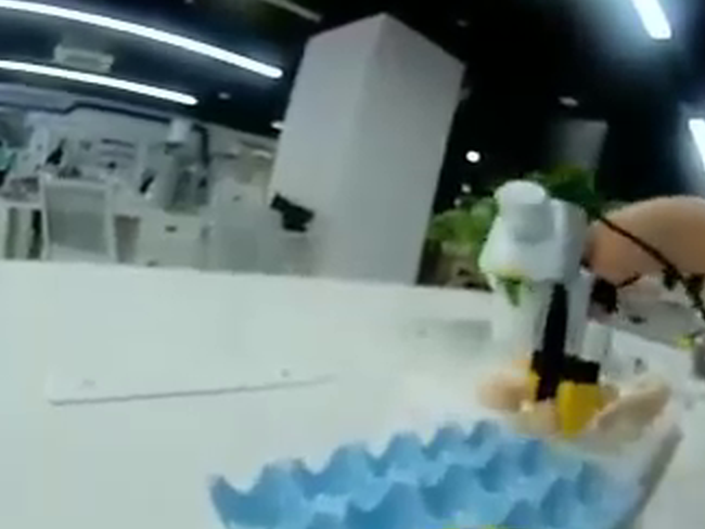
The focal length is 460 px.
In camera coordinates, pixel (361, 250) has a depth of 347.0 cm.
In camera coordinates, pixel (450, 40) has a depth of 381.9 cm.
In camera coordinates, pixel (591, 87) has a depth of 368.4 cm.
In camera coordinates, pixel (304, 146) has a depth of 366.6 cm.
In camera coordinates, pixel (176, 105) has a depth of 456.6 cm.
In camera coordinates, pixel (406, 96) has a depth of 346.7 cm.
